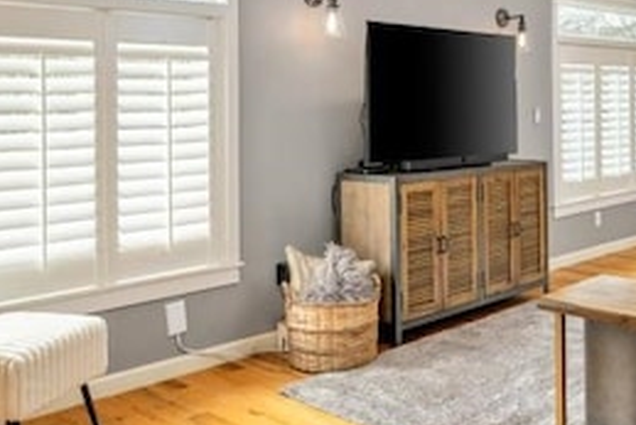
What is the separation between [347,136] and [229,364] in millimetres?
1357

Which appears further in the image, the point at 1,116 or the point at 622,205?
the point at 622,205

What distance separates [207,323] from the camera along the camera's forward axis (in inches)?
166

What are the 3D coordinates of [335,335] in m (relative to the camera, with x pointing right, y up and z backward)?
(0.10, -0.57, -4.00)

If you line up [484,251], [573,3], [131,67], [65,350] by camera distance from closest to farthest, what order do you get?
[65,350] → [131,67] → [484,251] → [573,3]

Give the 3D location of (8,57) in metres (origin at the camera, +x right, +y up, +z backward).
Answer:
(-1.21, 0.63, -3.46)

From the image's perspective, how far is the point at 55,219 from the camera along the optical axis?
3673 millimetres

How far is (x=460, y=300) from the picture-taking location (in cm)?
464

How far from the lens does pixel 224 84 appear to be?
408cm

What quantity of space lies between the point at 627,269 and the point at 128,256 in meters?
3.74

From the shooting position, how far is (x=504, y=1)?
5.46 metres

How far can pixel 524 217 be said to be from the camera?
4.99 m

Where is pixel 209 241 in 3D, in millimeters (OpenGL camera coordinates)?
(-500, -127, -4167)

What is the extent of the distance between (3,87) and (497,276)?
2849 millimetres

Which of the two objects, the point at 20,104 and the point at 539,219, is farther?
the point at 539,219

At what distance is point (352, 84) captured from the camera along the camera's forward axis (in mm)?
4629

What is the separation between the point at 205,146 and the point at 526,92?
2.64 metres

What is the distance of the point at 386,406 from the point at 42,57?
2.03m

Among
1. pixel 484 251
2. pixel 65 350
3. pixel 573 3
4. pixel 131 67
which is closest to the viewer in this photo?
pixel 65 350

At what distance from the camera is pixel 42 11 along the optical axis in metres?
3.52

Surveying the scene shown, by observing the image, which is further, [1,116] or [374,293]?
[374,293]

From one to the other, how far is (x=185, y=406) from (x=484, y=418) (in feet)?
4.19

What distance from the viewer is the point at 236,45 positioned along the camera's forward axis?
4.09 m
